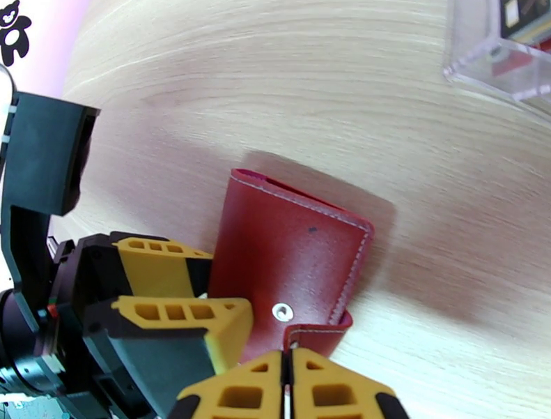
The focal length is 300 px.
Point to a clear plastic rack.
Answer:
(497,58)

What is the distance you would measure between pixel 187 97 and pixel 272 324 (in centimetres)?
14.8

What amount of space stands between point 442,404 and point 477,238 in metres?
0.09

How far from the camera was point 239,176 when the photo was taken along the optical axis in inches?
5.36

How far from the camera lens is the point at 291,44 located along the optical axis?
0.440 ft

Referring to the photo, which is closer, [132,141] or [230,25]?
[230,25]

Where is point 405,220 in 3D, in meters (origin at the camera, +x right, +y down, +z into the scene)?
(0.054, 0.004, 0.114)

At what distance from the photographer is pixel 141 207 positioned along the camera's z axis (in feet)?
0.72

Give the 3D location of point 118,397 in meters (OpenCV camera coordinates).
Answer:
(-0.069, 0.080, 0.091)

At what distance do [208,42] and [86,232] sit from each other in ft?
0.90

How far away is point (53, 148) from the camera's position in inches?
2.98

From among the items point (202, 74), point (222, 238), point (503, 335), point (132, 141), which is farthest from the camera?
point (132, 141)

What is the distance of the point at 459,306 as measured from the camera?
10.1cm

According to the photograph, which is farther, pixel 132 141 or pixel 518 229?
pixel 132 141

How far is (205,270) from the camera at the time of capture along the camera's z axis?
6.43 inches

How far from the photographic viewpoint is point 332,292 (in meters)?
0.12

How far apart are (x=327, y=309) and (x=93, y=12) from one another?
1.704ft

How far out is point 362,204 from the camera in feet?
0.41
